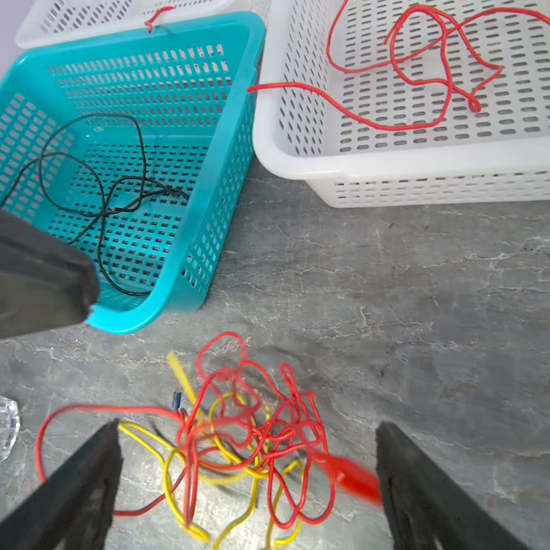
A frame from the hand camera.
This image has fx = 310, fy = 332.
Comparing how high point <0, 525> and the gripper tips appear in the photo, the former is lower.
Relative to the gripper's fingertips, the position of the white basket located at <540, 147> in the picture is higher.
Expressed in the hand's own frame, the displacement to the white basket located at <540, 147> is 14 centimeters right, 7 centimeters up and 9 centimeters forward.
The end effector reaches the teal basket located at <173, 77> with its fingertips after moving 7 centimeters left, 11 centimeters up and 31 centimeters forward.
